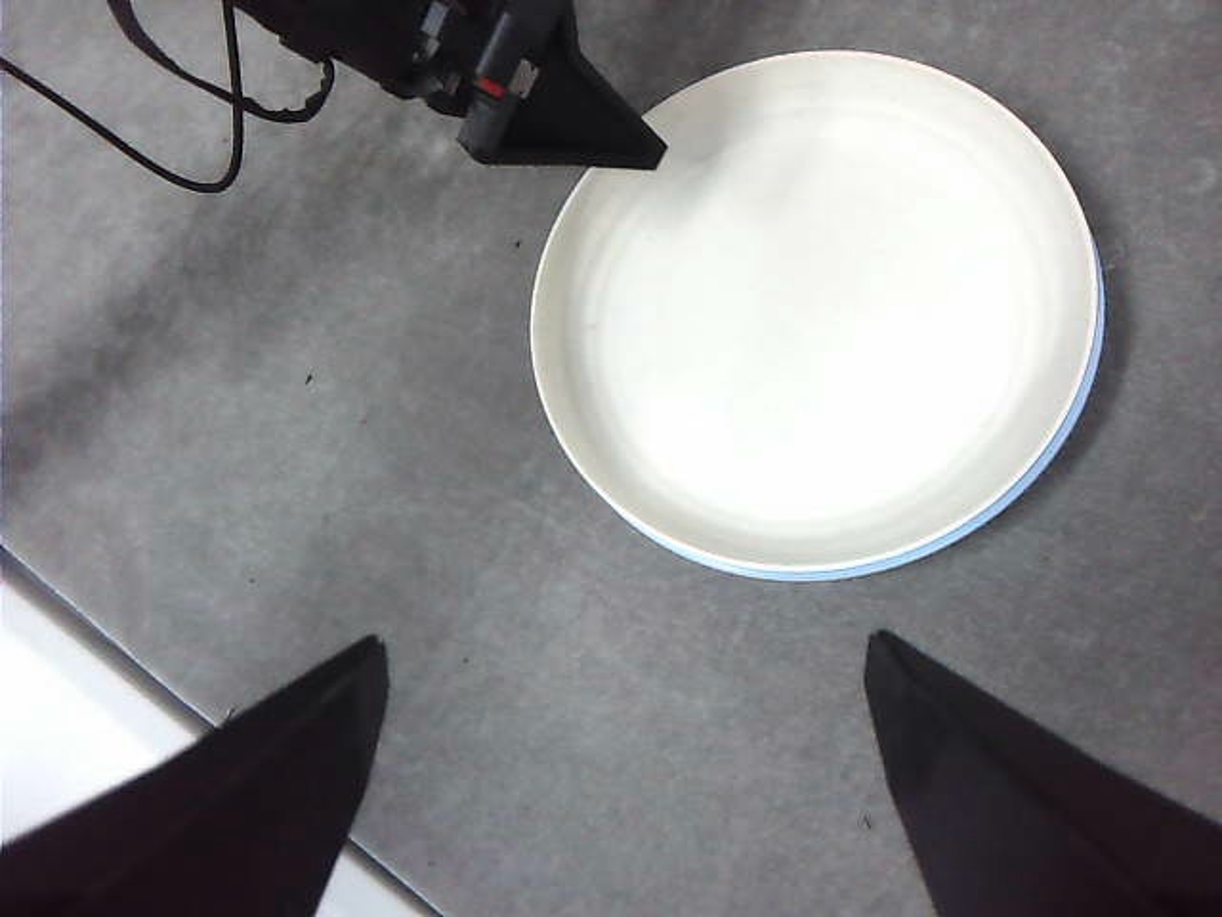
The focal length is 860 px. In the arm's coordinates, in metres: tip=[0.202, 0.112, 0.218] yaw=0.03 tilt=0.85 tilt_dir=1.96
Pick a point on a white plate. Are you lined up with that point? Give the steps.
White plate: pixel (816, 335)
Spot straight below the gripper: (836, 763)
Error right in the image ≈ 0.008 m (measured in the arm's xy plane; from this camera angle, the point appears left of the landing spot)
Error up in the image ≈ 0.158 m
Image right, in the arm's axes = (cos(yaw), sin(yaw)) = (cos(0.03), sin(0.03)) = (1.000, 0.030)
Image up, in the arm's axes = (-sin(yaw), cos(yaw)) = (-0.030, 1.000)
Move = error right · image right + error up · image up = 0.008 · (1.000, 0.030) + 0.158 · (-0.030, 1.000) = (0.003, 0.158) m
Goal = tip + move = (0.202, 0.112) + (0.003, 0.158) = (0.205, 0.270) m
Distance to move = √(0.003² + 0.158²) = 0.158 m
Lined up (within 0.02 m)? 0.158 ≥ 0.02, so no
